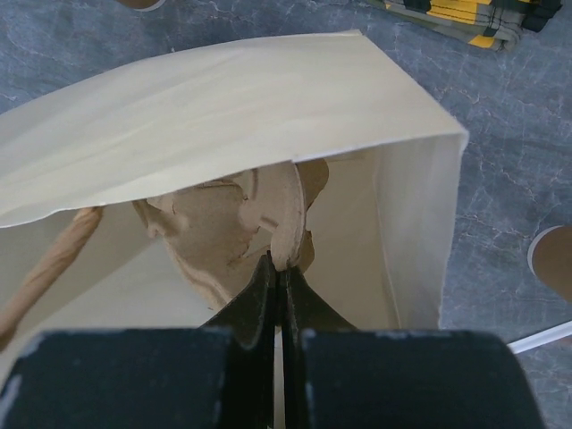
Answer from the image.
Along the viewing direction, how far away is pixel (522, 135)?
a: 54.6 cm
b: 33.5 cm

b

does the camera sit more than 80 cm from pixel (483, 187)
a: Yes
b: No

b

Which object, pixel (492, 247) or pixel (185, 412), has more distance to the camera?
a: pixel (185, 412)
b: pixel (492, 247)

b

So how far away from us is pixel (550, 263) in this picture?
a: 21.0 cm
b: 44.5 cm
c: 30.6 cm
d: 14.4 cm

c

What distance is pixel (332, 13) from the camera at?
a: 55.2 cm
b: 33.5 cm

b

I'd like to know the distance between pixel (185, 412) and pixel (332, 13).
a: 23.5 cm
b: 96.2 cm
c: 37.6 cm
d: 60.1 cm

c

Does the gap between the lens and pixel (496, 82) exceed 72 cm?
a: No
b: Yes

a

